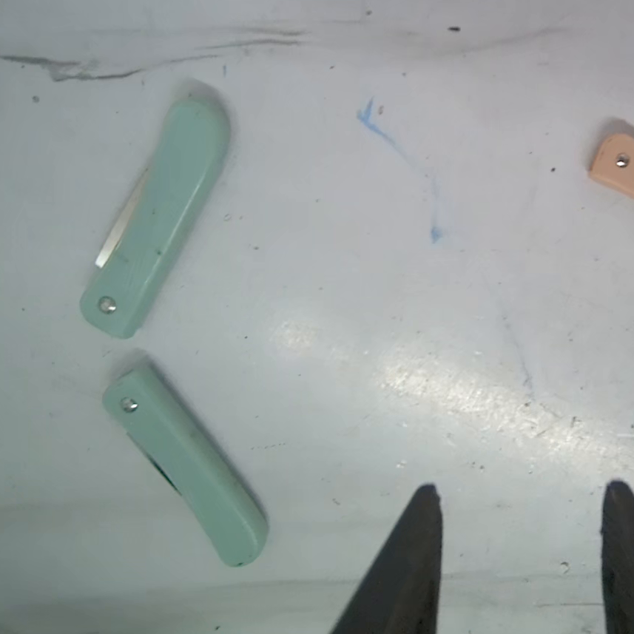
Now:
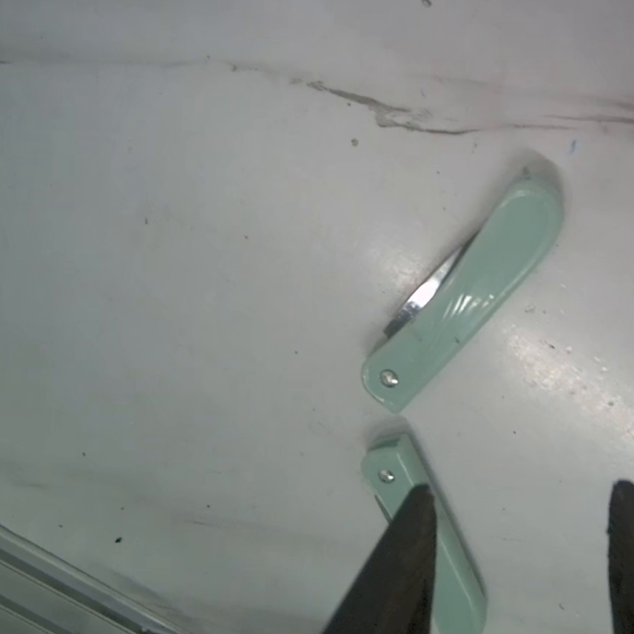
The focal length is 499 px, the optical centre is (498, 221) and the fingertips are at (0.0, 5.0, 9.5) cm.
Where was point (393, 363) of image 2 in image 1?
[109, 290]
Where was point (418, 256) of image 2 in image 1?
[115, 190]
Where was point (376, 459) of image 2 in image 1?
[114, 391]
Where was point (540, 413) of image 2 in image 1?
[263, 313]
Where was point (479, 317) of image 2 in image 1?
[173, 229]
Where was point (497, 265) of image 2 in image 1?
[178, 183]
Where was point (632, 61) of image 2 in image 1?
out of view
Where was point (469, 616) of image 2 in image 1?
[244, 533]
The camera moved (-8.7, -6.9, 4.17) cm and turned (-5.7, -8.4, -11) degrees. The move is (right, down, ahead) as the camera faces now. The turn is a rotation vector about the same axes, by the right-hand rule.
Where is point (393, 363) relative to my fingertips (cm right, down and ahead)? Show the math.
Match in image 1: (109, 290)
Lens distortion: small
With the camera's turn undone = (109, 290) rotated by (5.7, 8.4, 11) degrees = (215, 175)
Parallax in y = 175 - 363 = -188 px
Pixels from centre = 175 - 221 = -46 px
Depth = (focal length * move down - pixels from centre * move ahead) / parallax = (499 * (-6.9) - (-46) * 4.17) / (-188) = (-3443.1 - (-191.82)) / (-188) = -3251.28 / (-188) = 17.3 cm
Right of the camera ~ -3.6 cm
Down from the camera ~ 4.6 cm
From the fingertips = (right, down, depth) - fingertips = (-3.6, 4.6, 17.3) - (0.0, 5.0, 9.5) = (-3.6, -0.4, 7.8) cm
Between the fingers? no
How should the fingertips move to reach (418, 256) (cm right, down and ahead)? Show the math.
Match in image 1: (115, 190)
Lens distortion: small
With the camera's turn undone = (115, 190) rotated by (5.7, 8.4, 11) degrees = (231, 84)
Parallax in x = 231 - 418 = -187 px
Pixels from centre = 231 - 498 = -267 px
Depth = (focal length * move right - pixels from centre * move ahead) / parallax = (499 * (-8.7) - (-267) * 4.17) / (-187) = (-4341.3 - (-1113.39)) / (-187) = -3227.91 / (-187) = 17.3 cm
Right of the camera = (x - centre x) * depth / focal length = (418 - 498) * 17.3 / 499 = -2.8 cm
Down from the camera = (y - centre y) * depth / focal length = (256 - 221) * 17.3 / 499 = 1.2 cm
From the fingertips = (right, down, depth) - fingertips = (-2.8, 1.2, 17.3) - (0.0, 5.0, 9.5) = (-2.8, -3.8, 7.8) cm
Between the fingers? no
